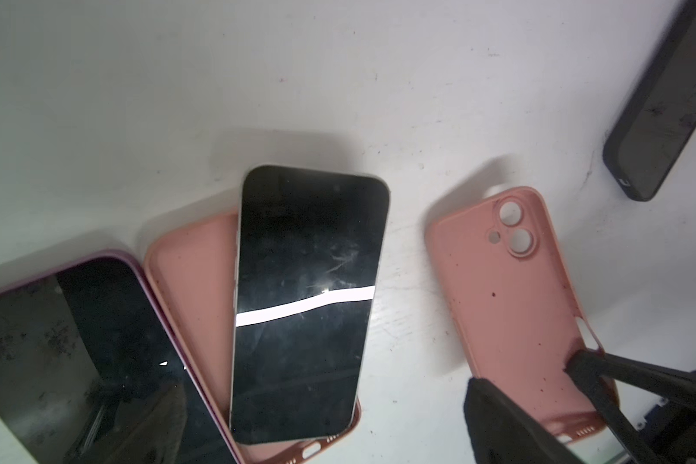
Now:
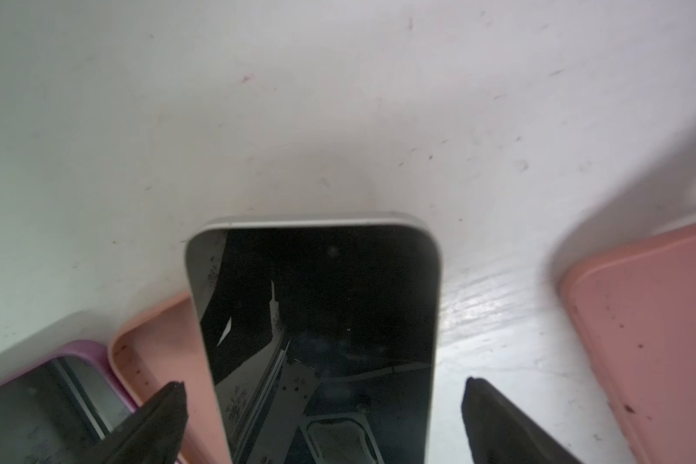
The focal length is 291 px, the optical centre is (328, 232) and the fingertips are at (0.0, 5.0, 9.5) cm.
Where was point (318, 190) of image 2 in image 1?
[314, 158]
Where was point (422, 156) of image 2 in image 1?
[374, 151]
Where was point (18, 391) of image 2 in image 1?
[41, 292]
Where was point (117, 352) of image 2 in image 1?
[146, 260]
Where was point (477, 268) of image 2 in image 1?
[395, 222]
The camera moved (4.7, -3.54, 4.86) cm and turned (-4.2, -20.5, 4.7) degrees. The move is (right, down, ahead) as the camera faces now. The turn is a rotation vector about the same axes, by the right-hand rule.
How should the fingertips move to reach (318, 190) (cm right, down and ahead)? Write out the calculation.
Match in image 1: (314, 158)
Lens distortion: small
Corrected for the turn = (314, 158) rotated by (4.2, 20.5, -4.7) degrees = (414, 128)
Shift in x = 414 - 318 = 96 px
Pixels from centre = 414 - 328 = 86 px
Depth = (focal length * move right - pixels from centre * move ahead) / shift = (291 * 4.7 - 86 * 4.86) / 96 = (1367.7 - 417.96) / 96 = 949.74 / 96 = 9.9 cm
Right of the camera = (x - centre x) * depth / focal length = (318 - 328) * 9.9 / 291 = -0.3 cm
Down from the camera = (y - centre y) * depth / focal length = (190 - 232) * 9.9 / 291 = -1.4 cm
From the fingertips = (right, down, depth) - fingertips = (-0.3, -1.4, 9.9) - (0.0, 5.0, 9.5) = (-0.3, -6.4, 0.4) cm
Between the fingers? no
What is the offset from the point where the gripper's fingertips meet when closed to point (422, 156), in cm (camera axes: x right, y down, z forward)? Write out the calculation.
Match in image 1: (374, 151)
Lens distortion: small
Corrected for the turn = (374, 151) rotated by (4.2, 20.5, -4.7) degrees = (486, 106)
Shift in x = 486 - 422 = 64 px
Pixels from centre = 486 - 328 = 158 px
Depth = (focal length * move right - pixels from centre * move ahead) / shift = (291 * 4.7 - 158 * 4.86) / 64 = (1367.7 - 767.88) / 64 = 599.82 / 64 = 9.4 cm
Right of the camera: about 3.0 cm
Down from the camera: about -2.3 cm
From the fingertips = (right, down, depth) - fingertips = (3.0, -2.3, 9.4) - (0.0, 5.0, 9.5) = (3.0, -7.3, -0.1) cm
Between the fingers? no
